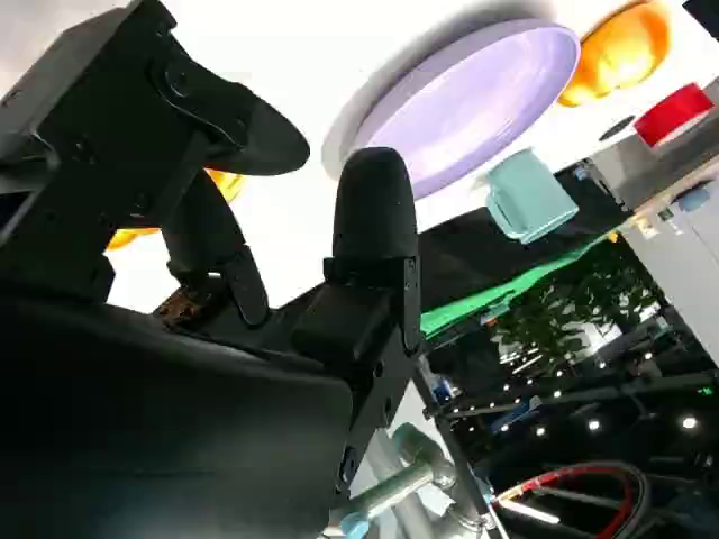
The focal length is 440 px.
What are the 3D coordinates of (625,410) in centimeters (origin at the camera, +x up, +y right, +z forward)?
(-125.6, 243.2, 400.2)

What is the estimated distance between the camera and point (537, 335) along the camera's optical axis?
399.4 centimetres

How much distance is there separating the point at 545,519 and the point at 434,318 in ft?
14.74

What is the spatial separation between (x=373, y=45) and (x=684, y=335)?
4.38 meters

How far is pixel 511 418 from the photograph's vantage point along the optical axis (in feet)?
15.41

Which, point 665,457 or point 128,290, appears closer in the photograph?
point 128,290

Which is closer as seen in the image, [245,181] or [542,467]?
[245,181]

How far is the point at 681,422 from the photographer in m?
3.71

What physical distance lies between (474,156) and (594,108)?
0.22 metres

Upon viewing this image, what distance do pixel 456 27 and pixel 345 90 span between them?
7.3 cm

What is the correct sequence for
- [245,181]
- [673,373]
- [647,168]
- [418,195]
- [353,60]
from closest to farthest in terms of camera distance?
1. [353,60]
2. [245,181]
3. [418,195]
4. [647,168]
5. [673,373]

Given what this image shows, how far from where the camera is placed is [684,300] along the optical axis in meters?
2.47

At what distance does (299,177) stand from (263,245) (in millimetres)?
99

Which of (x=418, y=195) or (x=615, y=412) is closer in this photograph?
(x=418, y=195)

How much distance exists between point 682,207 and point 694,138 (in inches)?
16.69

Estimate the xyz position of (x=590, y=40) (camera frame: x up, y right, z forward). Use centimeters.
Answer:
(18.2, 18.0, 34.0)

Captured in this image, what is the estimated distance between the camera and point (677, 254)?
2.39 meters

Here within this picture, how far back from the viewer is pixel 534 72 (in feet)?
1.11

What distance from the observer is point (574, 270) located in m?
3.78

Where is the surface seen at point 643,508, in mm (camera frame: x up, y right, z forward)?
(-2067, 2490, 3832)

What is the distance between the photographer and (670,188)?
1.67m

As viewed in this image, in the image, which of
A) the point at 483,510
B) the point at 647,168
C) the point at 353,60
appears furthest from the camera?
the point at 647,168

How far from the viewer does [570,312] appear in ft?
12.58
